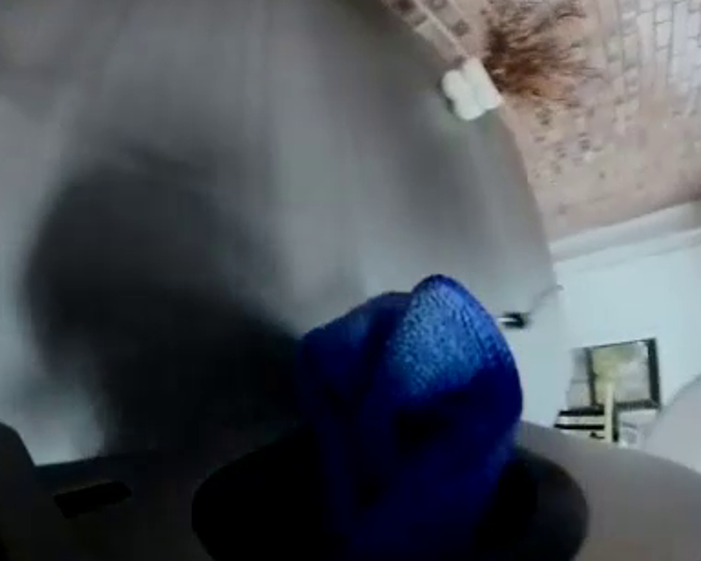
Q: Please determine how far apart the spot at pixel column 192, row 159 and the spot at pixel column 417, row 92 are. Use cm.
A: Estimated: 33.8 centimeters.
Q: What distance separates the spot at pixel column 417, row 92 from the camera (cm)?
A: 33.6 centimeters, roughly.
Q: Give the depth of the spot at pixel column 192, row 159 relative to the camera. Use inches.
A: About 5.2 inches.
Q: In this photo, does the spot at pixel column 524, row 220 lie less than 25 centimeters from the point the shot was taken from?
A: nope
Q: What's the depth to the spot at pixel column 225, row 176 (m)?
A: Its depth is about 0.145 meters.
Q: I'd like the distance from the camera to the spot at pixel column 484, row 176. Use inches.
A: Close to 17.1 inches.
